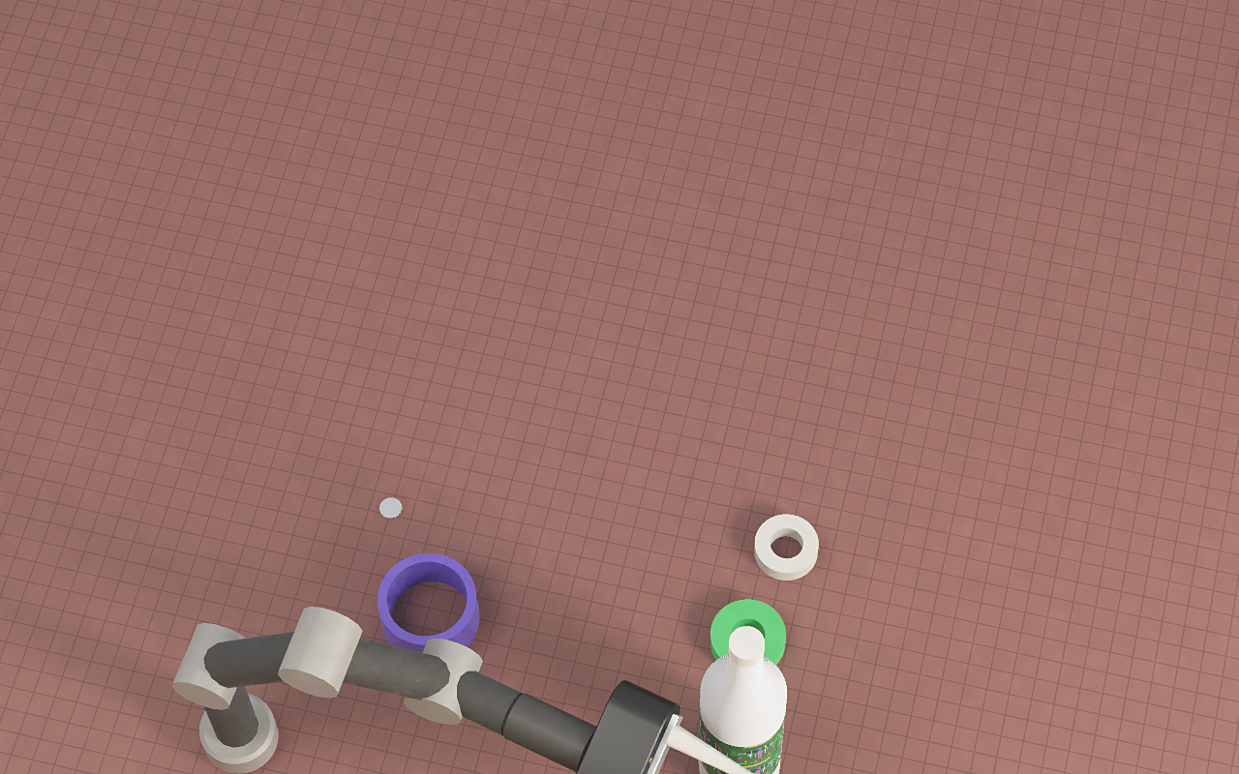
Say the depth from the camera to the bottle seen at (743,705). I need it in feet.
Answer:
Roughly 8.1 feet.
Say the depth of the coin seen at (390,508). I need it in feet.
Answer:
Roughly 9.1 feet.
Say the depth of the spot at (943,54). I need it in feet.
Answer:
Roughly 9.9 feet.
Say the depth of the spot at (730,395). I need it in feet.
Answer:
Roughly 9.3 feet.
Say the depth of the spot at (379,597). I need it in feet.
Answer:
Roughly 8.8 feet.
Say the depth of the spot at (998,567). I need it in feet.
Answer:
Roughly 9.0 feet.
